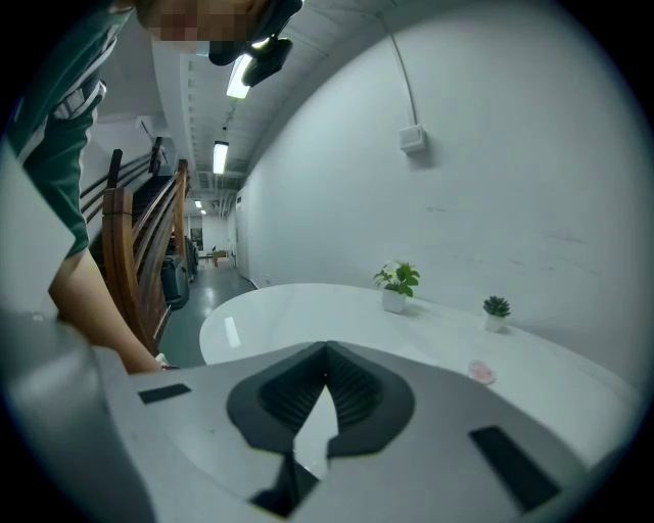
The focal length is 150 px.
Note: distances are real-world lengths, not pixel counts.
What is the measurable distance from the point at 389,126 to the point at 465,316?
771 mm

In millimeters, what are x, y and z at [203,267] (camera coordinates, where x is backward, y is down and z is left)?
(-3718, 106, 3583)

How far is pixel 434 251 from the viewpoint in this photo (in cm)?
45.8

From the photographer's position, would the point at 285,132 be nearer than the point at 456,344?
No

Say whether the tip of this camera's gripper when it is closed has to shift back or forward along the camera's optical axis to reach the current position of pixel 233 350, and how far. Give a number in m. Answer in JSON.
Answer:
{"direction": "forward", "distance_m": 0.139}

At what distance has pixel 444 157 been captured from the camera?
15.07 inches

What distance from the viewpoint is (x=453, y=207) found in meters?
0.395

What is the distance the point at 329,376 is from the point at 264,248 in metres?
2.018

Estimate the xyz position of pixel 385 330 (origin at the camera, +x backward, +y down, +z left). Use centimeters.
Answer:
(-33.5, 15.8, -13.4)

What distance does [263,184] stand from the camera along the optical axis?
1.840 m

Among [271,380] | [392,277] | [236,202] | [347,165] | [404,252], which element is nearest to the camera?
[271,380]

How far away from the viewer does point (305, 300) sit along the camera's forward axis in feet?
1.652

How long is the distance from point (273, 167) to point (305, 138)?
701 mm

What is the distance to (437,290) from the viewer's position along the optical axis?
45.6 centimetres

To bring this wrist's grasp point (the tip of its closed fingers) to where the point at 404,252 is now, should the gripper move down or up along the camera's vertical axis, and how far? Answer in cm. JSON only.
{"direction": "up", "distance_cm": 9.3}

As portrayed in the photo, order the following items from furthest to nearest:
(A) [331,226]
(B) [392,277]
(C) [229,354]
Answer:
(A) [331,226], (B) [392,277], (C) [229,354]

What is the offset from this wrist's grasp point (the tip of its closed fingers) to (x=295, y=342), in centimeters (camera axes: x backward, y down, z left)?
(-18.5, 10.9, 6.1)

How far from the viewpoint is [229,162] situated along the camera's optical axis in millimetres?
2565

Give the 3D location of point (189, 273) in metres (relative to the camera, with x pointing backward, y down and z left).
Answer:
(-2.649, 0.211, 2.992)

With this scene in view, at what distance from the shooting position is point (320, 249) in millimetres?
962

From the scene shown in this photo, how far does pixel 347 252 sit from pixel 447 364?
0.626m

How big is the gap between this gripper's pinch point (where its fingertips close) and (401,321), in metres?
0.344

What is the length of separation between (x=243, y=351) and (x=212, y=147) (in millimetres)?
3321

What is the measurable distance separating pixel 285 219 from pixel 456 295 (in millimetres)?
1318

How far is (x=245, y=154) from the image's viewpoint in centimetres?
238.4

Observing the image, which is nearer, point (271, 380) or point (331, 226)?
point (271, 380)
